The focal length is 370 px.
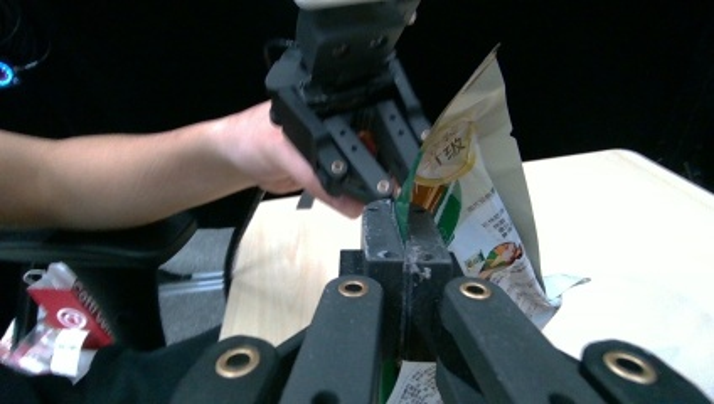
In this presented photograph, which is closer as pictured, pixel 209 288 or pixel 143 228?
pixel 143 228

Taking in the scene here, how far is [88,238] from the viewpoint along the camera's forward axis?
37.2 centimetres

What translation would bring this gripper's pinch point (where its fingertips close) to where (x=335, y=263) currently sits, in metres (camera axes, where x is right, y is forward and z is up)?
(-0.032, 0.304, -0.063)

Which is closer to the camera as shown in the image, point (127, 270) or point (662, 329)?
point (662, 329)

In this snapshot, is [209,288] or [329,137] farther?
[209,288]

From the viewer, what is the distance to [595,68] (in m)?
1.012

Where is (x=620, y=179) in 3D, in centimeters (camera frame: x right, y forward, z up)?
(37.0, 50.9, 3.2)

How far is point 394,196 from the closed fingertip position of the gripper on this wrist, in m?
0.065

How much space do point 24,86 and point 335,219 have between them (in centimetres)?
106.9

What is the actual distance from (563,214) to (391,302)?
45.0 cm

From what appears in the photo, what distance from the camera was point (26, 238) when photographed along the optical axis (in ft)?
1.239

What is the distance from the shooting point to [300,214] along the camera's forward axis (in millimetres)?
508

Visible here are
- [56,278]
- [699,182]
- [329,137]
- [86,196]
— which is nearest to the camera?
[329,137]

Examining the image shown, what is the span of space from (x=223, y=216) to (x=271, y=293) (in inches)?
38.67

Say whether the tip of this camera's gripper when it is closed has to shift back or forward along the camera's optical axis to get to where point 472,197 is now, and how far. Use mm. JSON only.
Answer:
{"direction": "forward", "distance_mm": 23}

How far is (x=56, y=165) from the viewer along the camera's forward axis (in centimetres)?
34.6

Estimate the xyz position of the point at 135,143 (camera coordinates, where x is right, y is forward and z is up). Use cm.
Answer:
(-19.8, 32.6, 5.2)

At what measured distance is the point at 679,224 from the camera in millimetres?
419

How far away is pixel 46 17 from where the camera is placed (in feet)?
2.980

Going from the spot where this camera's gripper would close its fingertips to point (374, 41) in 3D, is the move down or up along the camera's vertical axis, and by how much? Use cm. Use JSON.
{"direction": "up", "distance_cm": 8.6}

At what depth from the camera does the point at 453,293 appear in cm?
6.9

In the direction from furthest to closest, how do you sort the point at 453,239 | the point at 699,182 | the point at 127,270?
the point at 699,182 → the point at 127,270 → the point at 453,239

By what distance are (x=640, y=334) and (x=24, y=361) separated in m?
1.467

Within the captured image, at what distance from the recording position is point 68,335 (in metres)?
1.081

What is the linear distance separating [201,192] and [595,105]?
1.162 meters

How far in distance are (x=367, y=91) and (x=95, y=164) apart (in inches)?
11.29

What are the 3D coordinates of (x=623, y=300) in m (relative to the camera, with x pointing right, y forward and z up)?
(0.249, 0.338, -0.092)
